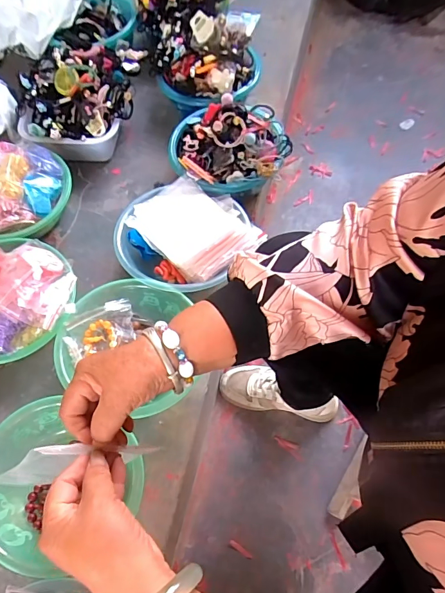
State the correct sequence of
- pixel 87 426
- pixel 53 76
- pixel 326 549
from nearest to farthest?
pixel 87 426 → pixel 326 549 → pixel 53 76

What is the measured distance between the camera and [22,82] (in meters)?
0.874

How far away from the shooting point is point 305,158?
3.951 feet

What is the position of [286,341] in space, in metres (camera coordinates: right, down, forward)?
(0.055, 0.046, 0.342)

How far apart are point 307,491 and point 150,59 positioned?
38.09 inches

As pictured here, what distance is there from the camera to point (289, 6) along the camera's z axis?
4.045 feet

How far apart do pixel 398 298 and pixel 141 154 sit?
29.13 inches

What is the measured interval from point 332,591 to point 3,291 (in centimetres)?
77.1

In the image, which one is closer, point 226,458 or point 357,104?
point 226,458

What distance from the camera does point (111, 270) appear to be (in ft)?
2.522

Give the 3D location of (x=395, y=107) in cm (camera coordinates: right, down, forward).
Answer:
(49.5, -52.1, 130.3)

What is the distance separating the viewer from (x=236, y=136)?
0.757 meters

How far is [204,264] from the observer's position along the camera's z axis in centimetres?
65.7

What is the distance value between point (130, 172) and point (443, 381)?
2.631 feet

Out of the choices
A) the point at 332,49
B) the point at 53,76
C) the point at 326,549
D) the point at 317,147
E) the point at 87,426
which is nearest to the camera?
the point at 87,426

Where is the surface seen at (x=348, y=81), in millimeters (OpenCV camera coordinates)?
(372, -625, 1370)

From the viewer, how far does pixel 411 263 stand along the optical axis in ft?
1.006

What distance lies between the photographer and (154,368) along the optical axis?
29.6cm

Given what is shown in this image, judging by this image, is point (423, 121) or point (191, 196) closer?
point (191, 196)

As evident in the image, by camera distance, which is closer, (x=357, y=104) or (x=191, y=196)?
(x=191, y=196)

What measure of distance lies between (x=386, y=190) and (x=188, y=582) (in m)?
0.331

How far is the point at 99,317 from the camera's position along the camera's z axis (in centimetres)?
63.3

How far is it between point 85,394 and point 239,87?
0.794 m
